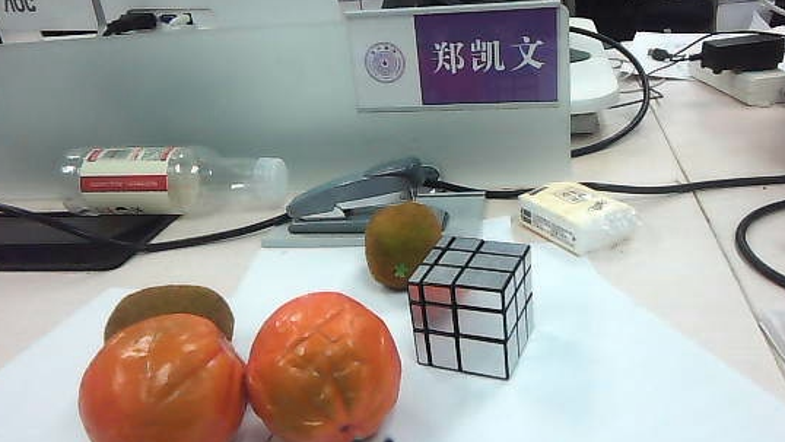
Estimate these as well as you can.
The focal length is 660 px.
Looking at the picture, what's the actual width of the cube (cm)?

7.5 centimetres

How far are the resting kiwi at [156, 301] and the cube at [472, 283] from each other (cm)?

18.1 centimetres

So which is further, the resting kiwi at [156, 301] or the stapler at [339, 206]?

The stapler

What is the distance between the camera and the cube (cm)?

36.0 centimetres

